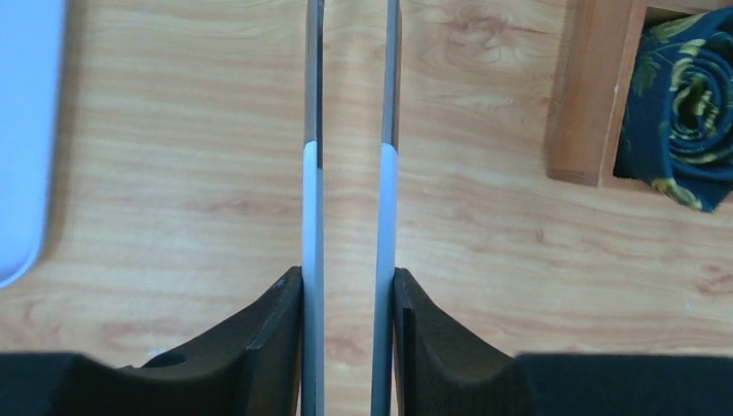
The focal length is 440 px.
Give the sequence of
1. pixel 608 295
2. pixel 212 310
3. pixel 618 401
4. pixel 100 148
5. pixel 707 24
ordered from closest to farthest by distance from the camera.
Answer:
pixel 618 401
pixel 707 24
pixel 100 148
pixel 212 310
pixel 608 295

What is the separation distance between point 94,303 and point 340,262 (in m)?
0.140

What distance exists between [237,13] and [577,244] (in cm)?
23.7

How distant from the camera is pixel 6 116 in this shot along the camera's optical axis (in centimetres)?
22.3

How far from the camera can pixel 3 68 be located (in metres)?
0.219

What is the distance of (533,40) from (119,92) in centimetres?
22.6

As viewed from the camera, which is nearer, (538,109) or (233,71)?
(233,71)

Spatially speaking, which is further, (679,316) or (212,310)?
(679,316)

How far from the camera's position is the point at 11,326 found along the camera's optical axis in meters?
0.242

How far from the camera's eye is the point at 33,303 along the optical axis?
241mm

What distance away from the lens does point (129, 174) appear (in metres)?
0.237

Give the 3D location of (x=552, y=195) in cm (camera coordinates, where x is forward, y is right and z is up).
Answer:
(26.6, 11.2, 0.8)

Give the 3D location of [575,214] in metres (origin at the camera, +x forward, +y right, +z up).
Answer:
(0.270, 0.128, -0.004)

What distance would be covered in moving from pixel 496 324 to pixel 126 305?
219mm

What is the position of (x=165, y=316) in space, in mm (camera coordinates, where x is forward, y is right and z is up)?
(251, -115, -62)

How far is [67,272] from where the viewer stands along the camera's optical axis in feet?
0.790

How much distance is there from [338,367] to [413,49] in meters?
0.190

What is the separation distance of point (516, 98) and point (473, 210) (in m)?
0.069

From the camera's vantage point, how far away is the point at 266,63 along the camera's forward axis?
236 millimetres

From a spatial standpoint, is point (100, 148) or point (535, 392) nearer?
point (535, 392)

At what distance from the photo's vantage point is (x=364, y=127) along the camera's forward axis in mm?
247

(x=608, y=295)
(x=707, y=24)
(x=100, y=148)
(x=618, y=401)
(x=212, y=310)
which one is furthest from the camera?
(x=608, y=295)

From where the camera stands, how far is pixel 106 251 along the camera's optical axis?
0.792 feet
